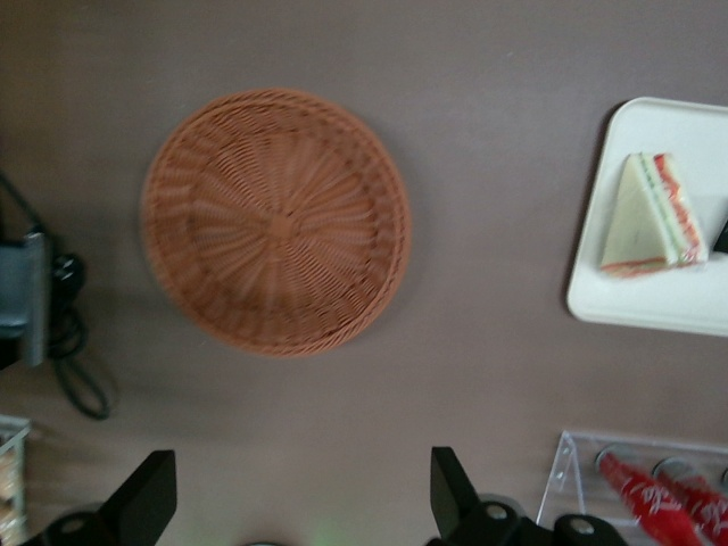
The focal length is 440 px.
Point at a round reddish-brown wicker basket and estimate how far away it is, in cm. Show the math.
Position in the image: (276, 211)
Edges: (181, 124), (374, 317)
Apparent span = √((374 − 181)² + (317 − 124)²) = 273 px
True span ≈ 29.1 cm
Depth = focal length × true span / apparent span = 440 × 29.1 / 273 = 46.9 cm
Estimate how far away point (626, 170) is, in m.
0.51
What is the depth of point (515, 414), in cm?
60.4
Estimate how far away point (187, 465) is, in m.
0.63
